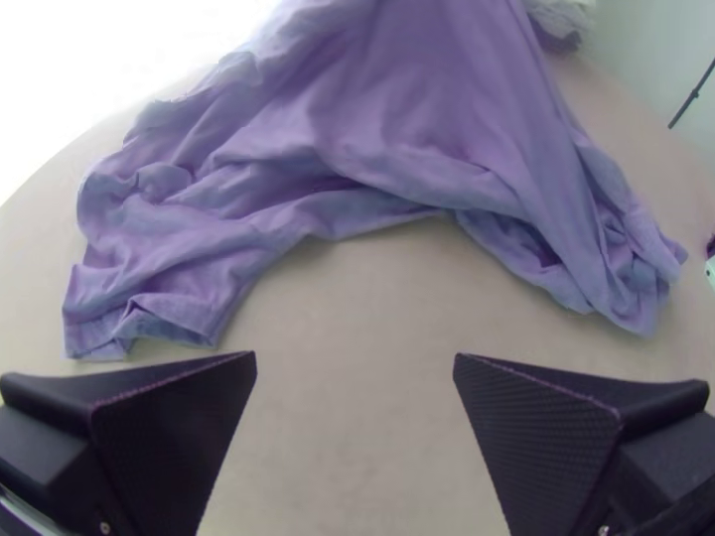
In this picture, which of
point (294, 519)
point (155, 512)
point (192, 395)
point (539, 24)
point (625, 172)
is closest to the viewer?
point (155, 512)

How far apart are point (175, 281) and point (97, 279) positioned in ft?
0.231

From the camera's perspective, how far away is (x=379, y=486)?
7.06 inches

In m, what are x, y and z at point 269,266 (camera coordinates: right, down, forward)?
(-0.063, -0.001, 0.240)

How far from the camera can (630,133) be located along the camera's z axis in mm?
363

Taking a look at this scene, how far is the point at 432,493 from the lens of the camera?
6.99 inches

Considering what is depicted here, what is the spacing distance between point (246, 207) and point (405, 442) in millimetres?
200

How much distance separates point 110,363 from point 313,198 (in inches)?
7.86

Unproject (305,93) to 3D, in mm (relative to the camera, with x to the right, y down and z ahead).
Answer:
(-44, -149, 263)

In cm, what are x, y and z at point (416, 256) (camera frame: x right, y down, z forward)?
(4.3, -0.8, 24.9)

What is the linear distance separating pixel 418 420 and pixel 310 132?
0.218 meters

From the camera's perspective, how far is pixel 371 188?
10.11 inches

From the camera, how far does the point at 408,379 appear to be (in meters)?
0.210

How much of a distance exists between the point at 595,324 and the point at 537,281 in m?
0.071

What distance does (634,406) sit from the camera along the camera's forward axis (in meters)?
0.041

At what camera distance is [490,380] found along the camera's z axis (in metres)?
0.086

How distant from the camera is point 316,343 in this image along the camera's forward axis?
8.57 inches

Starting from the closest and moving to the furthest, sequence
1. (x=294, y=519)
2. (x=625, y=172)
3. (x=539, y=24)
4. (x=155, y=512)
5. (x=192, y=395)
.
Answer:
(x=155, y=512) → (x=192, y=395) → (x=294, y=519) → (x=625, y=172) → (x=539, y=24)

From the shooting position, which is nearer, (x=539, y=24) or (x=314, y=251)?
(x=314, y=251)

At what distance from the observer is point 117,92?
349 mm

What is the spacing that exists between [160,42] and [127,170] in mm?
357

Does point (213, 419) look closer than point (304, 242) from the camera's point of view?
Yes

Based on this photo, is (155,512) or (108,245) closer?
(155,512)
